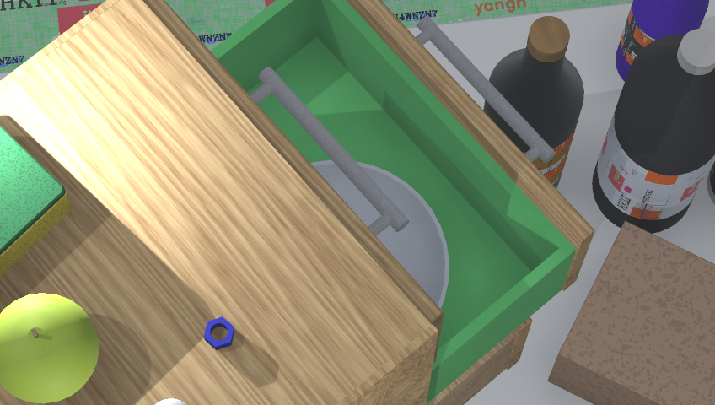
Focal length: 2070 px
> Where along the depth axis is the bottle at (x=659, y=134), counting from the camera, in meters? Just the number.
1.56
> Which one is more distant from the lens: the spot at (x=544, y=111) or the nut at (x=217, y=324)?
spot at (x=544, y=111)
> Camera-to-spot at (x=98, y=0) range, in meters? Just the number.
2.54
